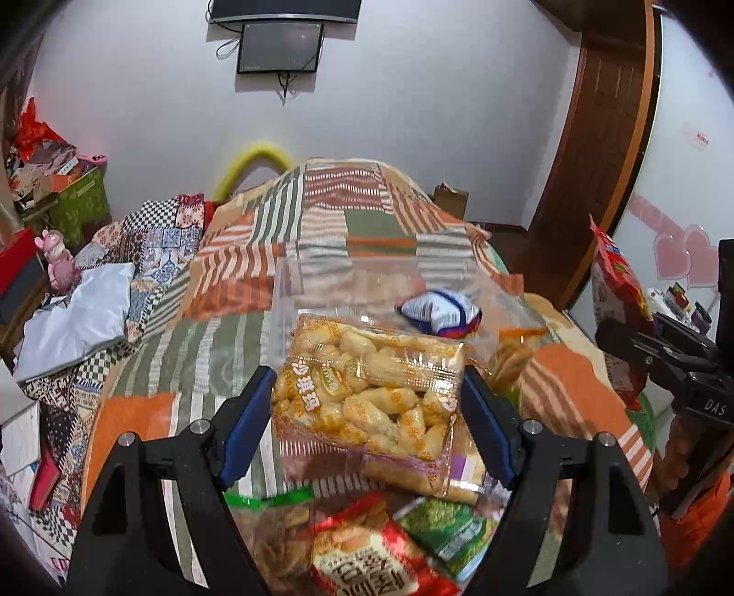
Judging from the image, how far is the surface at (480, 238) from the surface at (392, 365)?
About 55.1 centimetres.
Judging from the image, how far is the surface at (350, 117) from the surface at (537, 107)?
About 144.1 centimetres.
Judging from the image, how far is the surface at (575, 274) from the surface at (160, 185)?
About 231.4 centimetres.
